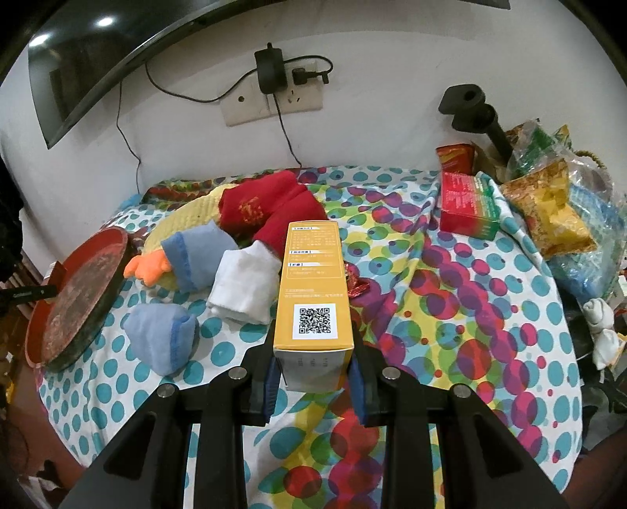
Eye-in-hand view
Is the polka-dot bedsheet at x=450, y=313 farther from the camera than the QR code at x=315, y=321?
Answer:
Yes.
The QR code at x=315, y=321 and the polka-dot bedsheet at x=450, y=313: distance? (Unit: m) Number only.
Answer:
0.149
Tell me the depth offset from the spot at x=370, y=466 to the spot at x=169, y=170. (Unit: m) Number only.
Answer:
0.317
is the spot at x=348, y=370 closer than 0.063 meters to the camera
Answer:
No.
